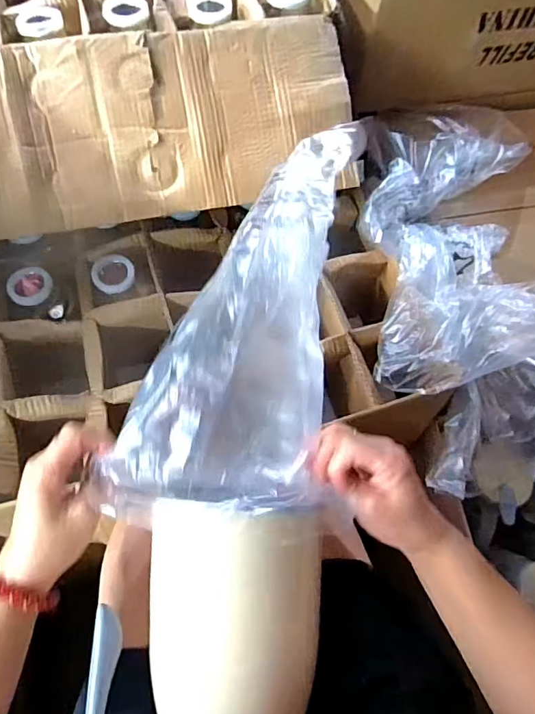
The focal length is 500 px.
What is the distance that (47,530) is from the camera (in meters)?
0.341

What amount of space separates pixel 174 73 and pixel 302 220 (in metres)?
0.367

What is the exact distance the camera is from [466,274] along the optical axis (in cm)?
67.3

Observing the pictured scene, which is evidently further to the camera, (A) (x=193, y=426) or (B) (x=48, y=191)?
(B) (x=48, y=191)

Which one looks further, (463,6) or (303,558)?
(463,6)

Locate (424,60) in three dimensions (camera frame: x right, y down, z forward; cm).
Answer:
(25.5, -48.4, 82.6)

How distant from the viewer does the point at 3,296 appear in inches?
25.31

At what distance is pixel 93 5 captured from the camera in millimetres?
644

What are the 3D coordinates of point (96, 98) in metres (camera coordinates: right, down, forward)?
(-0.209, -0.315, 0.606)

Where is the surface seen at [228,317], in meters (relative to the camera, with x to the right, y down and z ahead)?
(-0.029, -0.028, 0.356)

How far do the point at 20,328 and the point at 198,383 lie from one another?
0.397 meters

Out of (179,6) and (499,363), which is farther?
(179,6)

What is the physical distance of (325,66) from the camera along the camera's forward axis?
2.144 ft

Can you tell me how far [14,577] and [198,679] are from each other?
5.73 inches

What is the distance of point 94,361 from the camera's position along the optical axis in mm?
627

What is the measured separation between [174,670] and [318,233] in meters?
0.365

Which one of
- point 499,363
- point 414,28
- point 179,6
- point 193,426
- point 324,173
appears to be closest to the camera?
point 193,426

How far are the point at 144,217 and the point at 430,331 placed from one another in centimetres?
38.4

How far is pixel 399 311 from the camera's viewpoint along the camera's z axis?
0.626 meters

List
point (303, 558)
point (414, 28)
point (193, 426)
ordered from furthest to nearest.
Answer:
point (414, 28) → point (303, 558) → point (193, 426)

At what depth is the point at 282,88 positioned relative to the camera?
2.132ft

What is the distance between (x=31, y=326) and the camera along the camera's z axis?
0.632 meters

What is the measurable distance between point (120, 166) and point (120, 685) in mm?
551
